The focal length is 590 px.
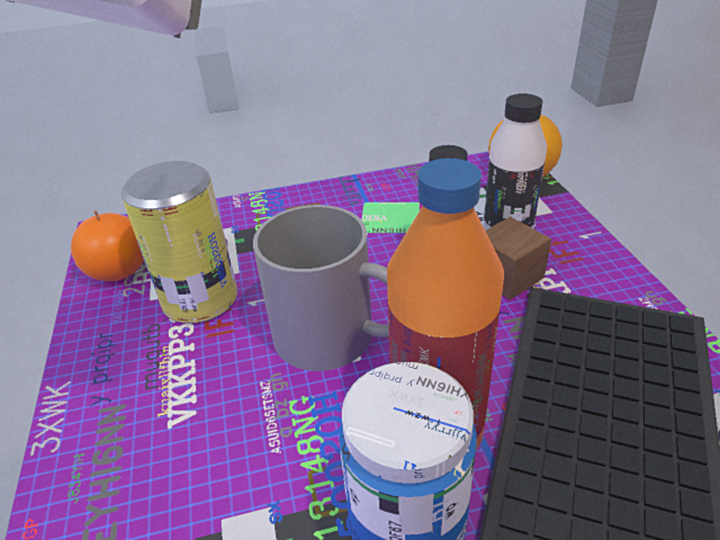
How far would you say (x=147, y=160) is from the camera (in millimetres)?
2610

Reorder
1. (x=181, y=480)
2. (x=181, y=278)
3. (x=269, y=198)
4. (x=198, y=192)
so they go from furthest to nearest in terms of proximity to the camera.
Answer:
(x=269, y=198) → (x=181, y=278) → (x=198, y=192) → (x=181, y=480)

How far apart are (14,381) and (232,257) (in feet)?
4.556

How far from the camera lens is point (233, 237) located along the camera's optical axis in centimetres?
59.2

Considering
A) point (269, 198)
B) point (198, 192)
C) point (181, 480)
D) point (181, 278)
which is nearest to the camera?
point (181, 480)

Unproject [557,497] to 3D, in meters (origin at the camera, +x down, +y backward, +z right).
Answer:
(0.132, -0.342, 0.114)

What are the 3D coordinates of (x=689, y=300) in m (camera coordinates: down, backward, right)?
(0.091, -1.736, 0.968)

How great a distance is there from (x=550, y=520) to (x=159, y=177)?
0.353 metres

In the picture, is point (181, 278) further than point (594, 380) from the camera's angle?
Yes

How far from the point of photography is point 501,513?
1.113 feet

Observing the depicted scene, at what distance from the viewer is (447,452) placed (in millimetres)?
263

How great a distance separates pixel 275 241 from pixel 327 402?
126 mm

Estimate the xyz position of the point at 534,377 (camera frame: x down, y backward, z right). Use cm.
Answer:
(7.5, -41.2, 12.2)

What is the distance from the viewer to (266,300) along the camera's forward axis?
433 mm

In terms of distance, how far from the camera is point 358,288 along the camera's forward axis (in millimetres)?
418

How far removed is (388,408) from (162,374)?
240 millimetres

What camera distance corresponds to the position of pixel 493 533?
330mm

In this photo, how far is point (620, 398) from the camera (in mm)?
397

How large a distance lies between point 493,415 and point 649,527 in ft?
0.376

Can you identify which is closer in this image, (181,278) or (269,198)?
(181,278)

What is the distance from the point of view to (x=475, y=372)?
1.087 ft

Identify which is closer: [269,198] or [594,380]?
[594,380]

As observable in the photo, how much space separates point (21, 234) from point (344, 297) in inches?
86.18
